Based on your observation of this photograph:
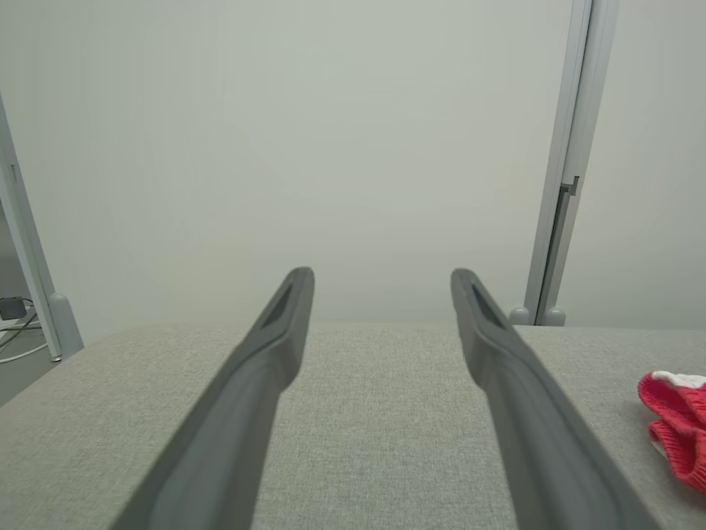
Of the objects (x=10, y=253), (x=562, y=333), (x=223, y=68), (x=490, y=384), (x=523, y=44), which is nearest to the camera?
(x=490, y=384)

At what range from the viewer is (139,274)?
778 mm

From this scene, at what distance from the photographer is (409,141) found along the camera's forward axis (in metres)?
0.60

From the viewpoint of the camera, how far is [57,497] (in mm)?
246

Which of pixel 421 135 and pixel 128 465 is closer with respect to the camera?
pixel 128 465

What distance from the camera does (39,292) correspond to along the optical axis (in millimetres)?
841

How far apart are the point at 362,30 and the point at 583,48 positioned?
0.35 metres

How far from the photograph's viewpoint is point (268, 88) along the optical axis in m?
0.61

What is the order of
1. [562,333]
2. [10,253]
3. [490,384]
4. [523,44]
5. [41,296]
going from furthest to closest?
[10,253], [41,296], [523,44], [562,333], [490,384]

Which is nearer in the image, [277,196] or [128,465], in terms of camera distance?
[128,465]

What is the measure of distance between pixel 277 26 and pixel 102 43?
299 mm

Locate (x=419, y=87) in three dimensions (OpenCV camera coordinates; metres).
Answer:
(0.109, -0.289, 0.571)

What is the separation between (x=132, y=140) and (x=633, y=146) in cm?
87.7

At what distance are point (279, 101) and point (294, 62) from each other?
6.5 cm

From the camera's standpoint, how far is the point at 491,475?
23.1 cm

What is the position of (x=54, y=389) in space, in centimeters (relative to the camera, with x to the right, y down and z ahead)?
(-28.1, 11.7, 36.4)

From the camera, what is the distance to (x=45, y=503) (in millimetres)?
241

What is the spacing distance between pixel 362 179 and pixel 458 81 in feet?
0.74

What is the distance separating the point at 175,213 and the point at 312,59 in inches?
15.03

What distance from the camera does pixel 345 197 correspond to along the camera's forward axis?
65.9 centimetres

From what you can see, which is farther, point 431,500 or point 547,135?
point 547,135

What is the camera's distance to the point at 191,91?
2.051 ft

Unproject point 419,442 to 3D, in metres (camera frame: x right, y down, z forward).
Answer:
(0.049, 0.129, 0.260)
